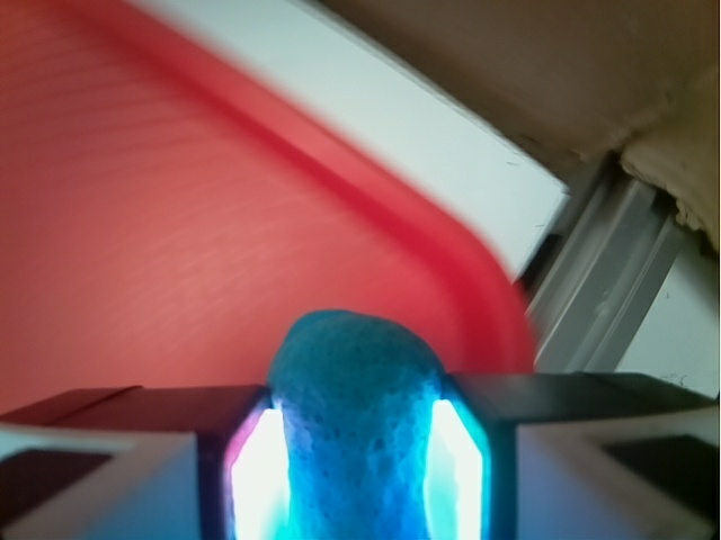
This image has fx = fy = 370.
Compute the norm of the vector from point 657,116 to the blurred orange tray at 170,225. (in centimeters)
About 16.5 cm
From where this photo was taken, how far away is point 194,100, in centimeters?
About 12.6 cm
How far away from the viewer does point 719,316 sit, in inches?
About 5.7 in
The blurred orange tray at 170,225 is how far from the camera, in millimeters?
About 124 mm
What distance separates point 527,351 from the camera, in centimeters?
About 12.4 cm
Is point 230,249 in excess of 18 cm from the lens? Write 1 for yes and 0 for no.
0
